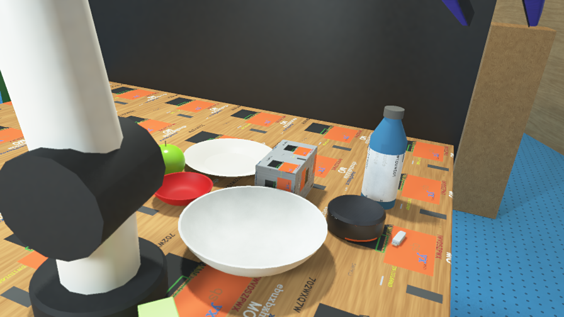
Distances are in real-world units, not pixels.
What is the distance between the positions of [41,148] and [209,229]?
10.23 inches

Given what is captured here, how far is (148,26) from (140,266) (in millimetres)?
900

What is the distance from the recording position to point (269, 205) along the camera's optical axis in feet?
1.968

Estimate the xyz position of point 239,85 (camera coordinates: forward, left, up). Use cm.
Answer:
(112.0, 11.7, 20.2)

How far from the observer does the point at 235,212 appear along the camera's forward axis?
590 millimetres

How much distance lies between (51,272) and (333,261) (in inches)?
12.89

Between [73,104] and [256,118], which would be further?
[256,118]

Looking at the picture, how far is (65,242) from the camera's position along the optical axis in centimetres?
35.6

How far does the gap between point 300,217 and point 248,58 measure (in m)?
0.627

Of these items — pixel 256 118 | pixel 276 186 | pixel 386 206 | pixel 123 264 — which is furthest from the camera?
pixel 256 118

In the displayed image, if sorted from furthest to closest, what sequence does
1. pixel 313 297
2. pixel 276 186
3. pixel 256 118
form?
pixel 256 118, pixel 276 186, pixel 313 297

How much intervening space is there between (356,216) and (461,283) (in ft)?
5.181

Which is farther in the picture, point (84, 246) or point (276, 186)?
point (276, 186)

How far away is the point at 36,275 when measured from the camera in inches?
16.56

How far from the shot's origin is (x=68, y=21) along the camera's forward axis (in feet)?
1.052

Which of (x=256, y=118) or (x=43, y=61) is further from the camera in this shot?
(x=256, y=118)

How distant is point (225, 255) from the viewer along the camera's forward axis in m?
0.521

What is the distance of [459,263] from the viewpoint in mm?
2027

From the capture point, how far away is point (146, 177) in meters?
0.403

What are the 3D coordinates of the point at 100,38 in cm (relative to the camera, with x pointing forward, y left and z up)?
(124.0, 55.3, 36.7)

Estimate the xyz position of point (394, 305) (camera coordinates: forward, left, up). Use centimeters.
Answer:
(46.5, -12.8, -16.8)

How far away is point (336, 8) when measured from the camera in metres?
0.953

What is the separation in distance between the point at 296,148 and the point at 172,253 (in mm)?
266
